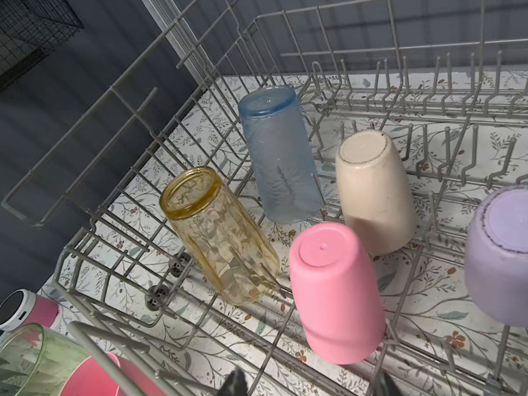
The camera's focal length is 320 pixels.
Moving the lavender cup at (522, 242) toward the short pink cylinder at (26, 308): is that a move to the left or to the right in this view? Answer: left
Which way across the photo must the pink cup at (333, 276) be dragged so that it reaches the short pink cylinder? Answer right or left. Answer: left
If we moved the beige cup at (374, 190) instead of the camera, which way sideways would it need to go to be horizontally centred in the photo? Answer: left
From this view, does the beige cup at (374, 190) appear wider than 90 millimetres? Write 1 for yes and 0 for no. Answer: 0
